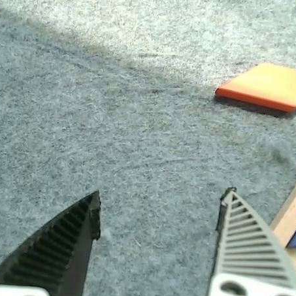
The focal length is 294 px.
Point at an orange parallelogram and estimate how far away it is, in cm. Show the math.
Position in the image: (273, 85)
Edges: (266, 108), (276, 65)
Span in pixels = sqrt((276 - 266)^2 + (108 - 65)^2) = 44 px
Real span: about 2.8 cm
Depth = focal length * real span / span in pixels = 294 * 2.8 / 44 = 18.7 cm
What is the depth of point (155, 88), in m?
0.191
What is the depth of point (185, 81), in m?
0.191
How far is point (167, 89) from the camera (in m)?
0.190
